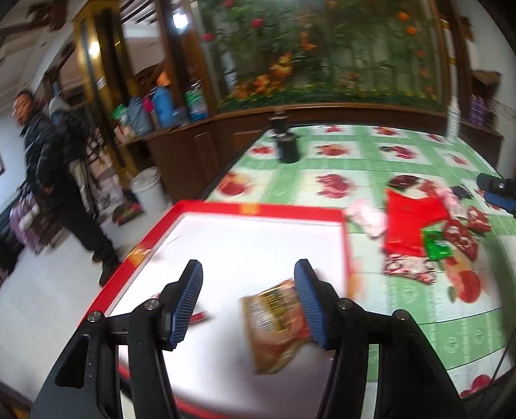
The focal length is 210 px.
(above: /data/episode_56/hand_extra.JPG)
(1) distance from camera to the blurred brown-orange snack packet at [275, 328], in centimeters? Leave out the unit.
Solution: 14.9
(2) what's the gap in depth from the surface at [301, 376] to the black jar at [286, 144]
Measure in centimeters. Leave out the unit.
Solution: 32.8
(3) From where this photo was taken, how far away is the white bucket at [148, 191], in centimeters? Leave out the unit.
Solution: 175.1
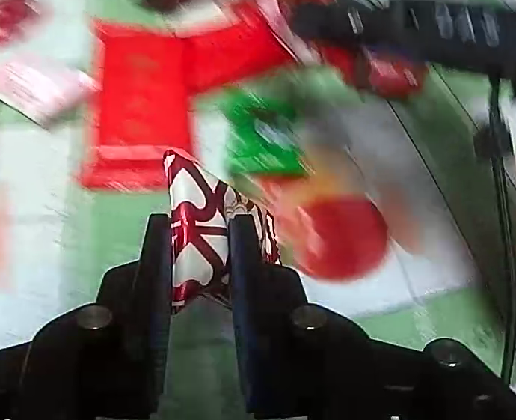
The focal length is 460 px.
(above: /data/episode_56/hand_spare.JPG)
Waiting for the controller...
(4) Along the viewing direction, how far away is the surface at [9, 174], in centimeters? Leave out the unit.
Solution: 21.9
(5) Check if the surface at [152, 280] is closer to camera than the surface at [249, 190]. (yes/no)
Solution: yes
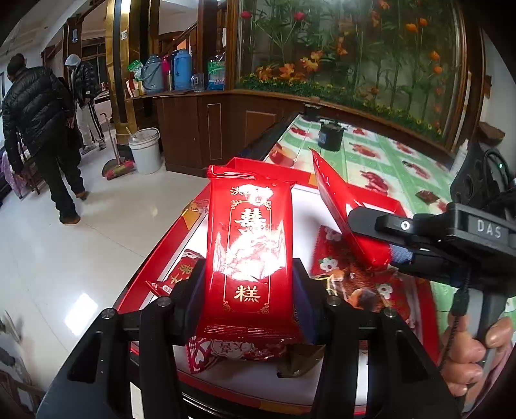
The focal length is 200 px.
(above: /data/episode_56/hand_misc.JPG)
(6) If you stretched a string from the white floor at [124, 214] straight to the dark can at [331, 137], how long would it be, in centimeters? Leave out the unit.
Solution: 147.0
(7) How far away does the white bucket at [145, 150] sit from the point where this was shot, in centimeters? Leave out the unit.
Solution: 159.4
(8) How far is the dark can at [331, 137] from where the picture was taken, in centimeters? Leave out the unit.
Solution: 41.2
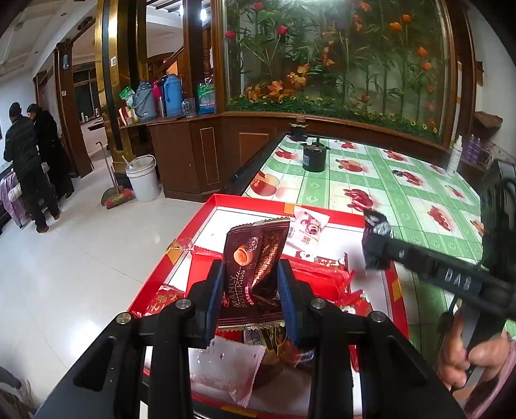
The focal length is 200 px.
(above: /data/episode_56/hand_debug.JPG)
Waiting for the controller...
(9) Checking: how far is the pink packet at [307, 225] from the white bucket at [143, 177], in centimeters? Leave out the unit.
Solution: 181.0
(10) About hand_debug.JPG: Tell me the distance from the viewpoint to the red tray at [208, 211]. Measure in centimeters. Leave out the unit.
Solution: 30.0
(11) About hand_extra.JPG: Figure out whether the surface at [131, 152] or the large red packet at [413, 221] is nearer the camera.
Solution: large red packet at [413, 221]
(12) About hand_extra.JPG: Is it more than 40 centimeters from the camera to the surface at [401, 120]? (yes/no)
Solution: yes
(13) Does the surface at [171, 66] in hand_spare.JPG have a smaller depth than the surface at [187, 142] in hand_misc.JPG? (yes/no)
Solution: yes
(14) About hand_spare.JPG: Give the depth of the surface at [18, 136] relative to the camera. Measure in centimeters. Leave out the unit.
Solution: 23.5
